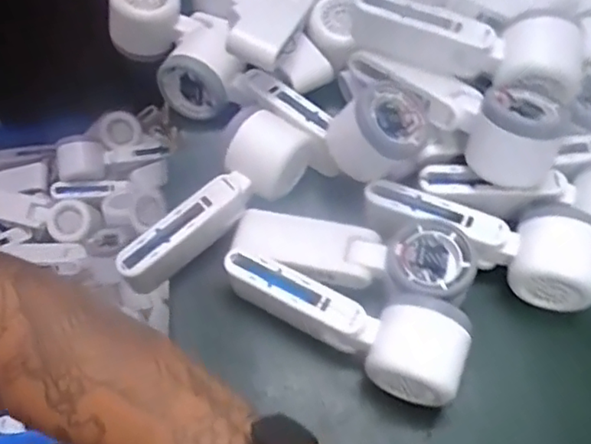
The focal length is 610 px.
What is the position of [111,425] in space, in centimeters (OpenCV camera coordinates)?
(-9.0, 9.9, 29.9)

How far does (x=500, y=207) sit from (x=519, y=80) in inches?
3.54

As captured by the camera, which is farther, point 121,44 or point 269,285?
point 121,44

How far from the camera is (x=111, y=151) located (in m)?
0.767

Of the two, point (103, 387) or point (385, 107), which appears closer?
point (103, 387)

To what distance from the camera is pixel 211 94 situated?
0.479m

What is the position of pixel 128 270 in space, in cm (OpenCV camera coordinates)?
(-11.1, 3.2, 40.5)

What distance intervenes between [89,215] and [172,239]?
389 mm

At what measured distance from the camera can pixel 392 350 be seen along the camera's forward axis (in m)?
0.375

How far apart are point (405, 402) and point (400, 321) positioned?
0.057 meters

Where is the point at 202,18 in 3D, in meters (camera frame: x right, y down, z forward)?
(-0.077, -0.168, 0.506)

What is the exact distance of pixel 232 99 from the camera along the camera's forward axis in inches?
19.00

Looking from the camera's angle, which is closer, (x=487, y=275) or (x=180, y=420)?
(x=180, y=420)

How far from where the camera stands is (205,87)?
1.568ft

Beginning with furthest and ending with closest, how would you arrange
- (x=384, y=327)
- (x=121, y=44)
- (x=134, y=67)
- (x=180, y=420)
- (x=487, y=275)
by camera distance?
(x=134, y=67), (x=121, y=44), (x=487, y=275), (x=384, y=327), (x=180, y=420)

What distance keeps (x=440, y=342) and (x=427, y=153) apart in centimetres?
14.5

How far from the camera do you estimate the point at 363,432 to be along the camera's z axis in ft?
1.302

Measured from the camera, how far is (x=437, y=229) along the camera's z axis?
0.412m

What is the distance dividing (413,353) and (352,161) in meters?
0.149

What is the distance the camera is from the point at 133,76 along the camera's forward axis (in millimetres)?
798

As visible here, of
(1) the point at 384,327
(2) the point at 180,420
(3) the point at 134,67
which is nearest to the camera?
(2) the point at 180,420

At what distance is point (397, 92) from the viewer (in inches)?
16.95

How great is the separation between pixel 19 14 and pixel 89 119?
0.190 meters
